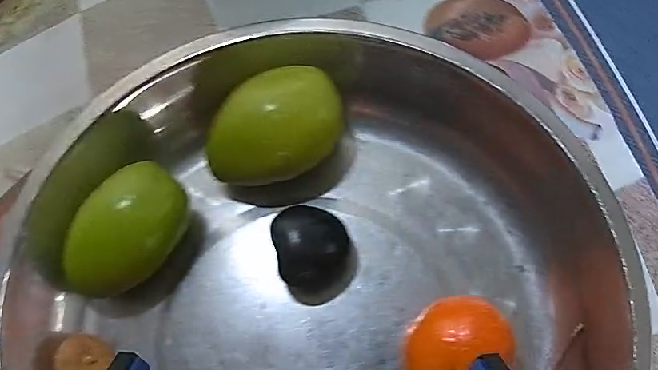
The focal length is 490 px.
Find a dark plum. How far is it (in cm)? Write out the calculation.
Position in the image: (312, 253)
Endpoints: (304, 206), (322, 289)
Size in the image = sqrt((322 - 304)^2 + (289 - 206)^2) = 85 px
Real size: about 2.9 cm
Distance = focal length * real size / size in the image = 490 * 2.9 / 85 = 16.7 cm
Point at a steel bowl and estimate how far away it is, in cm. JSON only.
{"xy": [588, 193], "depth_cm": 14.6}
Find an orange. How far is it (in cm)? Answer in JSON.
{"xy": [456, 349], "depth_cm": 13.8}
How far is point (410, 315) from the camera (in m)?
0.171
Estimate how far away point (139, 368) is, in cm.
10.4
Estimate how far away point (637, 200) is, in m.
0.172
